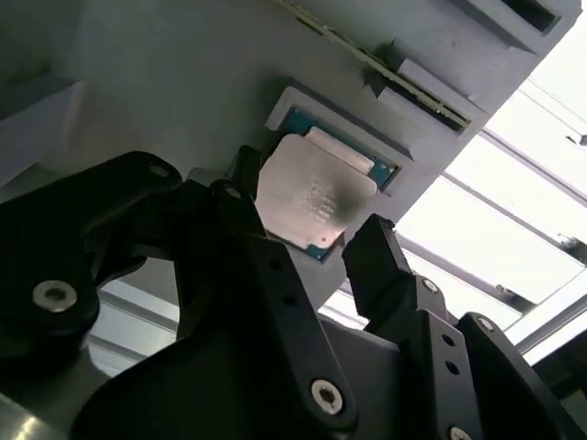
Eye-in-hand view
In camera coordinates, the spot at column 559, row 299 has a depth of 21.3 centimeters.
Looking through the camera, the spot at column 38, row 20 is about 14.2 centimeters away.
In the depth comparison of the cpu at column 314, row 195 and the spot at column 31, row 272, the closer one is the spot at column 31, row 272.
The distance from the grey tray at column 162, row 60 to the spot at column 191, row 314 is 10.0 centimeters.
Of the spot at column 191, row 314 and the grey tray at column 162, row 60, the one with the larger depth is the grey tray at column 162, row 60.
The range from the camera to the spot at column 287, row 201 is 16.3 centimeters.
